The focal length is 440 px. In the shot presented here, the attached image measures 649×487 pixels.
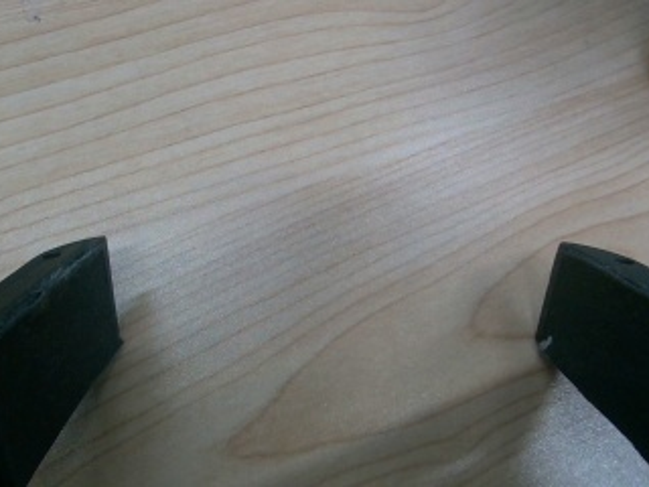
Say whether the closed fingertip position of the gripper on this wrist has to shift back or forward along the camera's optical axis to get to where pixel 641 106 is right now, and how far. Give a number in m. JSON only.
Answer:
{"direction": "forward", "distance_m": 0.021}

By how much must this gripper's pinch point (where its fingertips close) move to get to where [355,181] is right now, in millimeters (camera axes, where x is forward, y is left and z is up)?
(3, -8, 24)

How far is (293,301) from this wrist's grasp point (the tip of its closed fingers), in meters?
0.015

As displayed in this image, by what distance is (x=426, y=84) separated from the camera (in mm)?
131

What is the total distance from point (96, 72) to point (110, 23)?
0.79 inches

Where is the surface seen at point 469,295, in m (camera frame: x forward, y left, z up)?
(0.107, -0.034, -0.012)

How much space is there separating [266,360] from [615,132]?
115mm

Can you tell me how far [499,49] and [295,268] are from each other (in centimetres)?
9.5

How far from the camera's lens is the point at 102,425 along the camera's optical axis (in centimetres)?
8.8

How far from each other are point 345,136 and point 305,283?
44 mm

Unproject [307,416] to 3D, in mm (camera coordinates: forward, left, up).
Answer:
(93, 4, -37)

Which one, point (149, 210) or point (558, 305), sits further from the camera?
point (149, 210)

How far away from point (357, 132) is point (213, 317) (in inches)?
2.48

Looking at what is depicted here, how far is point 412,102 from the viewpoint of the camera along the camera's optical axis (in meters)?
0.128

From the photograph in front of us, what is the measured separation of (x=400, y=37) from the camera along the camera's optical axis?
0.453ft

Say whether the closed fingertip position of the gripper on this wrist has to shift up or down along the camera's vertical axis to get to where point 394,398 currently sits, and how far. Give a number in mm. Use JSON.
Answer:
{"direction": "down", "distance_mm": 26}

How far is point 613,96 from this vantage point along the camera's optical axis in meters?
0.135

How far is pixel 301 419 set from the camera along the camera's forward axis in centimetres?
9.3

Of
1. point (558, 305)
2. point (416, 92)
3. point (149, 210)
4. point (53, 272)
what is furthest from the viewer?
point (416, 92)

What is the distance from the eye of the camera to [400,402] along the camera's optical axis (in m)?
0.096

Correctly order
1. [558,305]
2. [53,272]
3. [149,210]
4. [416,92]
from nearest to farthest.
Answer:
[53,272] < [558,305] < [149,210] < [416,92]

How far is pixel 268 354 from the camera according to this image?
97 millimetres

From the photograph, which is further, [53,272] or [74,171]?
[74,171]

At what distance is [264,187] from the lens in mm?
113

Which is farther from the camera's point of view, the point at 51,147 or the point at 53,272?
the point at 51,147

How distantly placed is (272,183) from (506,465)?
82 millimetres

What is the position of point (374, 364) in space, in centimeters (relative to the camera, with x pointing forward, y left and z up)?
(9.9, -1.1, -2.7)
